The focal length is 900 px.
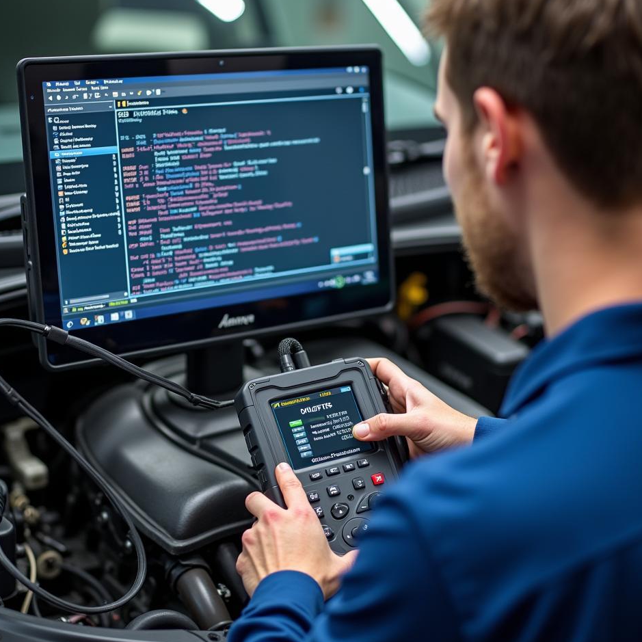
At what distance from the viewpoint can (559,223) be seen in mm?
673

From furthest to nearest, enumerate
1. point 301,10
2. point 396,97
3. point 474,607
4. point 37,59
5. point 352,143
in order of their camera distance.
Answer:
point 301,10 → point 396,97 → point 352,143 → point 37,59 → point 474,607

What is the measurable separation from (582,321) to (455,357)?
955 mm

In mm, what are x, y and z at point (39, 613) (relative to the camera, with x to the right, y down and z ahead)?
(-329, 343, 1061)

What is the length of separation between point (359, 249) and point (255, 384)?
34 centimetres

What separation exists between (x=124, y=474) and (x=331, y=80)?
58 cm

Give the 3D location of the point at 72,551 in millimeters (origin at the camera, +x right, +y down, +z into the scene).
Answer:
(-343, 318, 1248)

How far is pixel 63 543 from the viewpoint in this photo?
1.23m

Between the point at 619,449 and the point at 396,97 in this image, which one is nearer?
the point at 619,449

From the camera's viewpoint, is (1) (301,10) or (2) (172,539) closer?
(2) (172,539)

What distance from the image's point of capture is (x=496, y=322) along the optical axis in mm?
1696

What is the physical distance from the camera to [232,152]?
3.73 feet

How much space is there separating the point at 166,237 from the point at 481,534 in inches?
25.8

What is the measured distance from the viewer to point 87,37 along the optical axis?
2.05m

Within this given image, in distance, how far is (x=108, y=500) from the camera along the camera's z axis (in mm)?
1107

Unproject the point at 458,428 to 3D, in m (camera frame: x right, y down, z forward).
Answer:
(0.16, 0.12, 1.03)

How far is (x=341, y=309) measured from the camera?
1.28 meters

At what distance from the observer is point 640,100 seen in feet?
2.06

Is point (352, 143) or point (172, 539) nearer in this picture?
point (172, 539)

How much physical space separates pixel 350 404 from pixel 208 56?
0.46 m

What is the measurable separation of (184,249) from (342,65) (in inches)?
13.2

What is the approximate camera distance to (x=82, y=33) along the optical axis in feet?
6.69

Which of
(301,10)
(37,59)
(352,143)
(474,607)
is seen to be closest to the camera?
(474,607)
